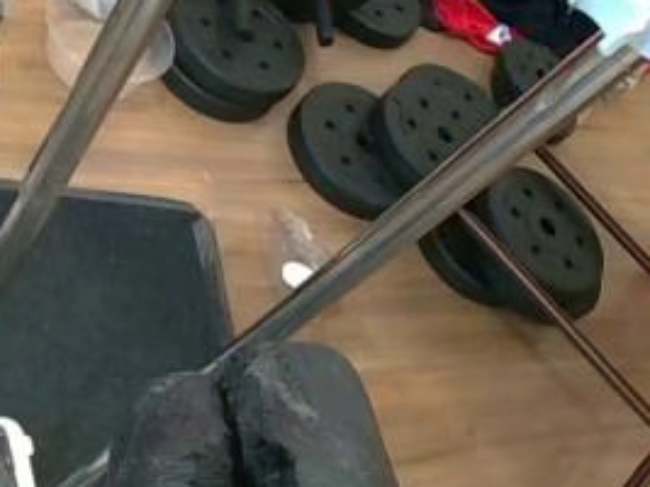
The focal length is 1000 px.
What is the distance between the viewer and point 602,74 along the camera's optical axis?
1.134ft

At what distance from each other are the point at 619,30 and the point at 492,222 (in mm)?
898

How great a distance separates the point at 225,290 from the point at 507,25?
77.0 cm

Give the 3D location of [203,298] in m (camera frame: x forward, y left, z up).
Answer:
(1.040, 0.128, -0.058)

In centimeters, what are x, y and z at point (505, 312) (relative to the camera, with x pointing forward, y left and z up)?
(132.1, -23.3, -9.0)

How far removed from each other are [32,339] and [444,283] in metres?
0.573

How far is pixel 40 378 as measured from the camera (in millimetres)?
884

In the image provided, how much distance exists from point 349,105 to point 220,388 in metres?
1.219

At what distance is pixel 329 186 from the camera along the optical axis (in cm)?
121.5

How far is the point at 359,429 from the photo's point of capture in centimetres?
7.7

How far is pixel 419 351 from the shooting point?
1201 millimetres

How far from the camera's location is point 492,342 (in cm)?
127.9

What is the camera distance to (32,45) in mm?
1072

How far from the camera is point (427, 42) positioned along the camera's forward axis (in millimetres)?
1525

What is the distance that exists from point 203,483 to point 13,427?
75.5 cm

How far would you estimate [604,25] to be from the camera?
0.369 m

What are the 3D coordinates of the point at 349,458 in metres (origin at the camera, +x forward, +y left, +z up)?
(0.073, -0.002, -0.016)

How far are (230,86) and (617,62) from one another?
82.6 centimetres
